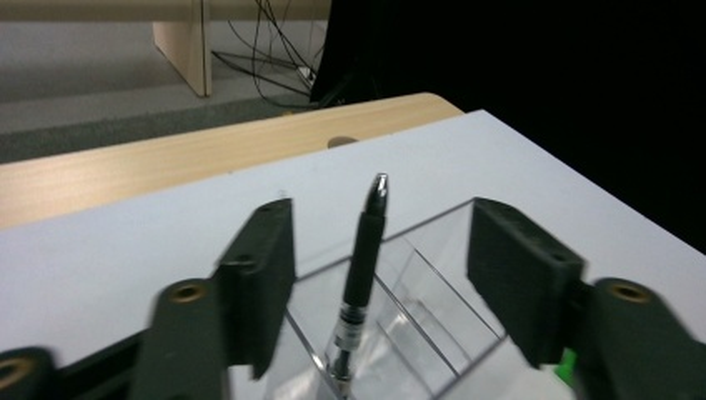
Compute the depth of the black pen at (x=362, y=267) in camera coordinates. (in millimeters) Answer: 144mm
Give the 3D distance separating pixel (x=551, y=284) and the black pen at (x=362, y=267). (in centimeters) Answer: 8.3cm
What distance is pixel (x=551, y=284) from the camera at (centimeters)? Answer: 7.0cm
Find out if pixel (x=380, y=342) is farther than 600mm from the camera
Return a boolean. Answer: false
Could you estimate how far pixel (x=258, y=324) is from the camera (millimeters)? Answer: 73mm
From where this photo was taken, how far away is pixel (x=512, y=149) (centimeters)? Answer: 48.1cm
